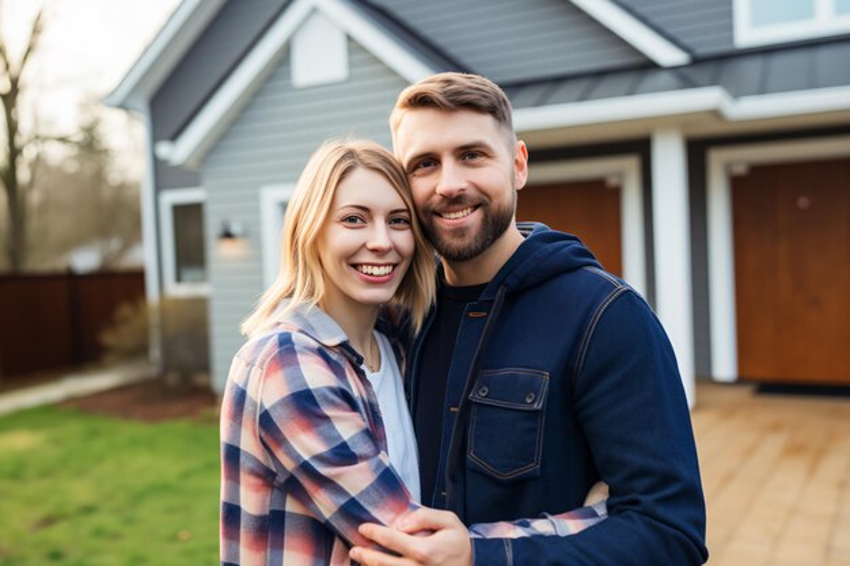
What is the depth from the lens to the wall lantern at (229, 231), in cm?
828.9
